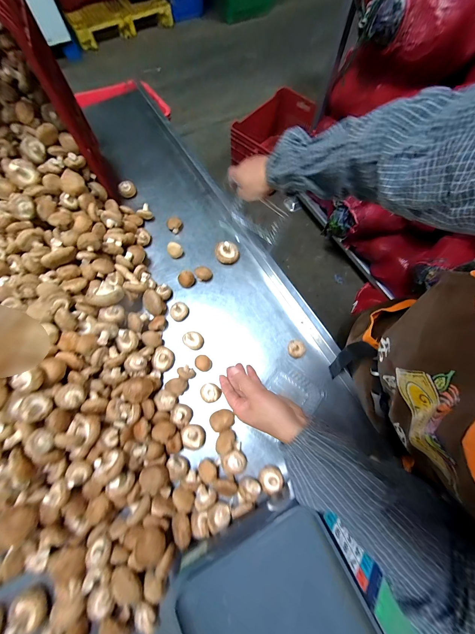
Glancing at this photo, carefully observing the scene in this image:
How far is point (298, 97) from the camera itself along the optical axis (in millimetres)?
1646

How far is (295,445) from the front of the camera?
1.000 feet

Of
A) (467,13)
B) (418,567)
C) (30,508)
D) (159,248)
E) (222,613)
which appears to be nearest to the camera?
(418,567)

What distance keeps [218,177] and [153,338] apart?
187.2 centimetres

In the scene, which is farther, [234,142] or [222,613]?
[234,142]

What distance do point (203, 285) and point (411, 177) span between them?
1.594 ft

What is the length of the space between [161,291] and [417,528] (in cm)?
60.3

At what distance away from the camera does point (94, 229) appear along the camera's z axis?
561 millimetres

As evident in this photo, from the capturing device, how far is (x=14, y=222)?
52.4cm

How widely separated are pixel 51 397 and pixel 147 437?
0.190 meters

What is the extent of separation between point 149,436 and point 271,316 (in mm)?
387

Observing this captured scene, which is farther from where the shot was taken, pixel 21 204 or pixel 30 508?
pixel 21 204

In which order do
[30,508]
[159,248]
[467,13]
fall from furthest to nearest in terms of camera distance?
[467,13] → [159,248] → [30,508]

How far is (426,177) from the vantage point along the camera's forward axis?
0.246 meters

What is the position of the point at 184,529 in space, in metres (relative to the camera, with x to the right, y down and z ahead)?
(-0.097, 0.390, 0.433)

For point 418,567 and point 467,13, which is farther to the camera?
point 467,13

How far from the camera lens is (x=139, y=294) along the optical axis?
1.937ft

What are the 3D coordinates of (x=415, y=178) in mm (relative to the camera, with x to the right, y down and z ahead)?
(194, -150, 256)

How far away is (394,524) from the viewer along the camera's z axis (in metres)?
0.261

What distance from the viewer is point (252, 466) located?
0.508 meters

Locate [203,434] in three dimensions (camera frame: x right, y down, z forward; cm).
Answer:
(-7.4, 25.2, 50.7)

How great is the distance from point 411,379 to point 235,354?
1.384ft

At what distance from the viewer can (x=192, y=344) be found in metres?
0.569
